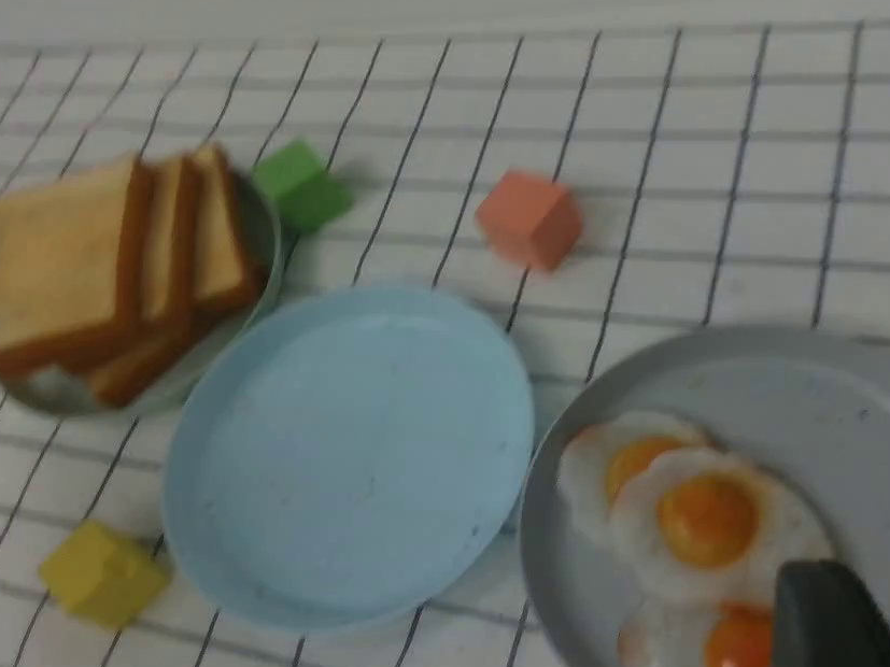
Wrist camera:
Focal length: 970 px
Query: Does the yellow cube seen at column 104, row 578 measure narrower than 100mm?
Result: Yes.
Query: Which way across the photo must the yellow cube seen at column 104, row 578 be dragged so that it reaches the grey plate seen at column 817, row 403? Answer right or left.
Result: Right.
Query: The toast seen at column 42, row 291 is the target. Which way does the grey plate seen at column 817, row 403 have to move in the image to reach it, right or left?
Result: Left.
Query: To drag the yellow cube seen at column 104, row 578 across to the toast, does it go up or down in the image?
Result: Up.
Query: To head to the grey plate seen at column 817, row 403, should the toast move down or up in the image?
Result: Down.
